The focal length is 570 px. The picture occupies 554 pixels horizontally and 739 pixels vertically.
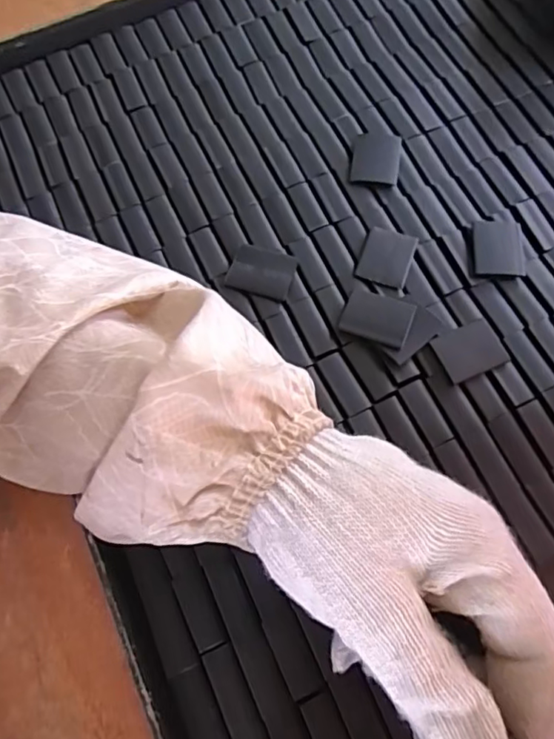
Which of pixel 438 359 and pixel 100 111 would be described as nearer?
pixel 438 359

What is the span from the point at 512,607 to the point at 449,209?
8.45 inches

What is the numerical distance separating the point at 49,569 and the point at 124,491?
0.373 ft

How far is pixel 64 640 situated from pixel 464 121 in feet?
1.141

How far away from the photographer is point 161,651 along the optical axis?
0.246 m

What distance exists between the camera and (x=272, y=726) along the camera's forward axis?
235 millimetres

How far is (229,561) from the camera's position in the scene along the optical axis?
258 mm

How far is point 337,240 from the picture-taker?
31.1cm

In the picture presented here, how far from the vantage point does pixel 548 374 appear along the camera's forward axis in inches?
10.99

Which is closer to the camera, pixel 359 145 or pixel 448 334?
pixel 448 334

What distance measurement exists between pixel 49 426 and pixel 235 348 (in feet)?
0.272

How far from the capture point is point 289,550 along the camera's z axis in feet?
0.589

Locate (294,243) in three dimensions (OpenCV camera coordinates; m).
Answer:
(0.009, -0.069, 0.310)

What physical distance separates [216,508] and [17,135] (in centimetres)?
28.2

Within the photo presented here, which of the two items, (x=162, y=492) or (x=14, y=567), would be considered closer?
(x=162, y=492)

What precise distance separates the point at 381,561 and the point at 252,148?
9.97 inches

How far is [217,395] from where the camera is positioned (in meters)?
0.185

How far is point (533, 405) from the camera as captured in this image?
0.902ft

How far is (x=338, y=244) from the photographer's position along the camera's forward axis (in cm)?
30.9

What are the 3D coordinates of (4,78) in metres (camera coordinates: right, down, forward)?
(-0.172, -0.183, 0.362)

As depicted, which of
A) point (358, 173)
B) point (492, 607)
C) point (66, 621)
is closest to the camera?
point (492, 607)

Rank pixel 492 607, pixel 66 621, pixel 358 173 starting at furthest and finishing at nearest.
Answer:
pixel 358 173 → pixel 66 621 → pixel 492 607

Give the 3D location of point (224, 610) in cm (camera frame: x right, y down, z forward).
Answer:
(-2.3, 10.7, 25.1)
